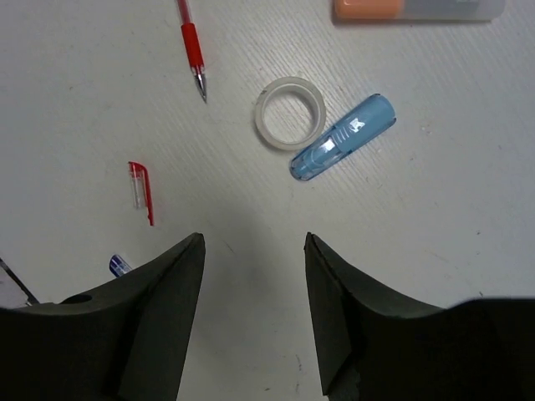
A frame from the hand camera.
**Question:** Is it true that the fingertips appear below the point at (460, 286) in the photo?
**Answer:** No.

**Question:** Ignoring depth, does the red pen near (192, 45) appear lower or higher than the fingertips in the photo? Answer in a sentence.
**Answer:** In the photo, the red pen near (192, 45) appears higher than the fingertips.

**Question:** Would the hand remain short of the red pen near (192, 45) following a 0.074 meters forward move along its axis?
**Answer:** yes

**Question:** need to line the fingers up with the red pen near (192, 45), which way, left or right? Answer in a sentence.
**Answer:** The answer is left.

